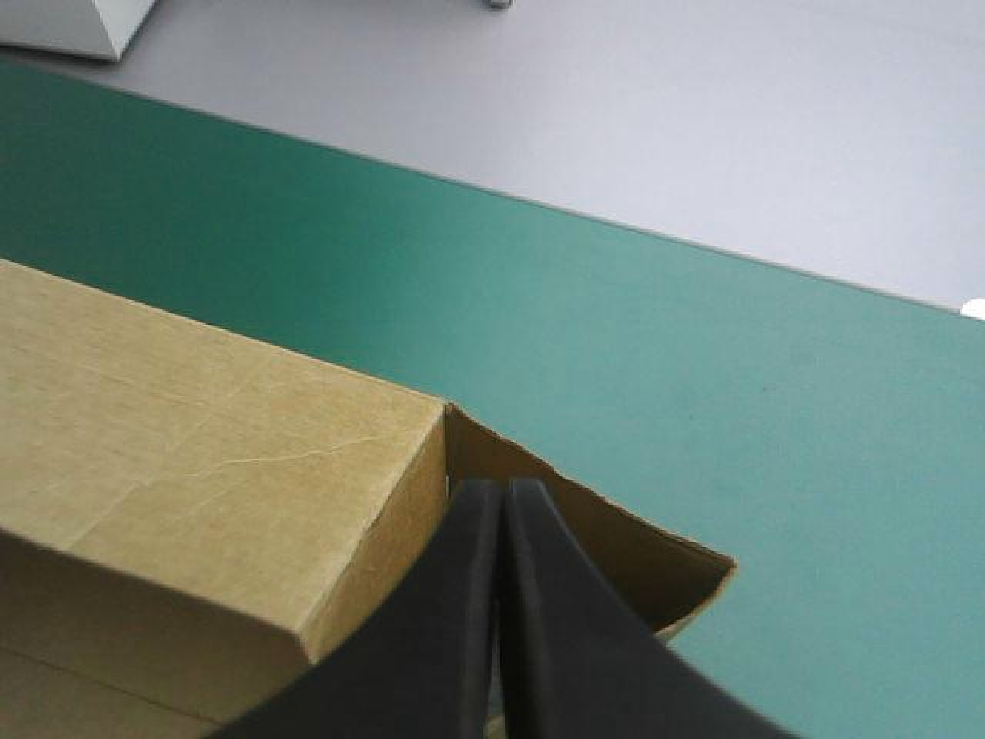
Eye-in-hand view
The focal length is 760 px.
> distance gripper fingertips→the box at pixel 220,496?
10.8 centimeters.
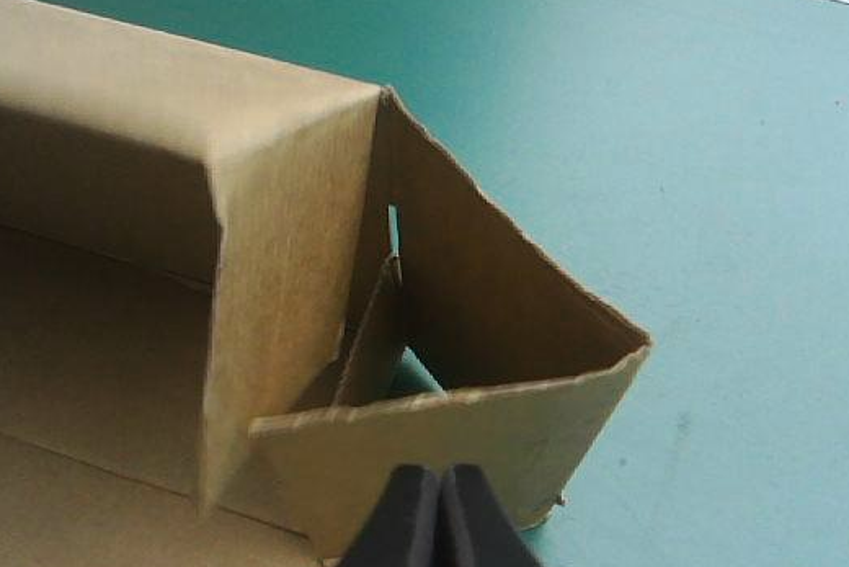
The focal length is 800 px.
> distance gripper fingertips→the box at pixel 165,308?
31.0 centimeters.
